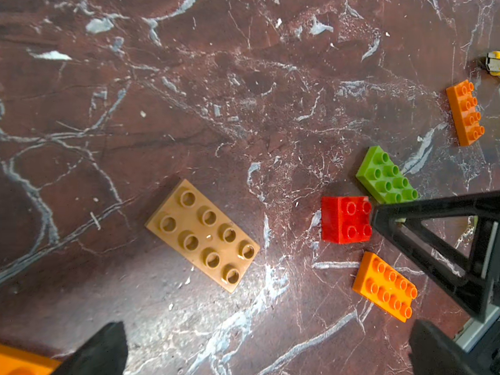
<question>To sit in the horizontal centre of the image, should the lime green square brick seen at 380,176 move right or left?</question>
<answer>left</answer>
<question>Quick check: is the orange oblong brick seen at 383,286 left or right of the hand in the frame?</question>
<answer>right</answer>
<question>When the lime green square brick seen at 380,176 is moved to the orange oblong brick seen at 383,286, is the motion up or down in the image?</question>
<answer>down</answer>
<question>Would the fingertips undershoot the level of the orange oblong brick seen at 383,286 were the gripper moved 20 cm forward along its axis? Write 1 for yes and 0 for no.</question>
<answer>0</answer>
